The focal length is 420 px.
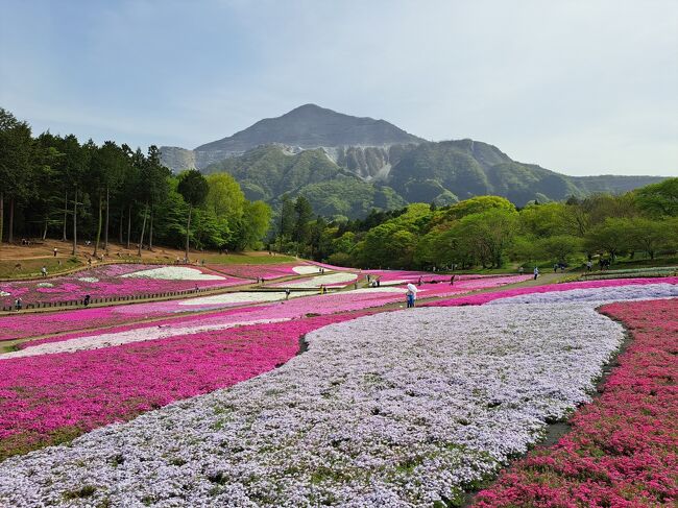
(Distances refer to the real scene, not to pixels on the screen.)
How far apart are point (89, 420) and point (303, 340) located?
39.5 ft

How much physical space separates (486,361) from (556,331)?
20.8 ft

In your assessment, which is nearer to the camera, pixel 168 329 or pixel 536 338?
pixel 536 338

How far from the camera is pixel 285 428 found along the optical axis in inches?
453

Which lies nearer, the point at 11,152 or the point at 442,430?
the point at 442,430

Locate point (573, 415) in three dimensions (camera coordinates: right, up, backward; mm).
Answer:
(6387, -4410, -11336)

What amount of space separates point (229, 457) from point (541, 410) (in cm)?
849

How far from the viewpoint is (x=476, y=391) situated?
1362 cm

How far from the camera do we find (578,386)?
13109 millimetres

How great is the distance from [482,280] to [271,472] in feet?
161

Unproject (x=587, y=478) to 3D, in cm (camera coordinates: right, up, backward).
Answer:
(496, -447, -828)

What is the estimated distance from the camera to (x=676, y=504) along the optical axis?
7273mm

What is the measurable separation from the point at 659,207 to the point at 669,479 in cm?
7912

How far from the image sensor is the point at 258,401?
44.9 ft

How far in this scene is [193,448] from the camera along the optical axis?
10.6 m

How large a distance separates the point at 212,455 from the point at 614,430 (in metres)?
9.74

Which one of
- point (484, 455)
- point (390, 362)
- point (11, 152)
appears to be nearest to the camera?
point (484, 455)

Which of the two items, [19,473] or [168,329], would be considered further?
[168,329]

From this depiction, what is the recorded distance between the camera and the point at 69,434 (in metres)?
11.9

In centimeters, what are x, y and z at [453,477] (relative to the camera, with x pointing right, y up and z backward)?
(239, -467, -869)

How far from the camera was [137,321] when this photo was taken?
3519 cm

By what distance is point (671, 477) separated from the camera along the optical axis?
7.99 m

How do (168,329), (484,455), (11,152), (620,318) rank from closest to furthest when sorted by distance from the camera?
(484,455), (620,318), (168,329), (11,152)
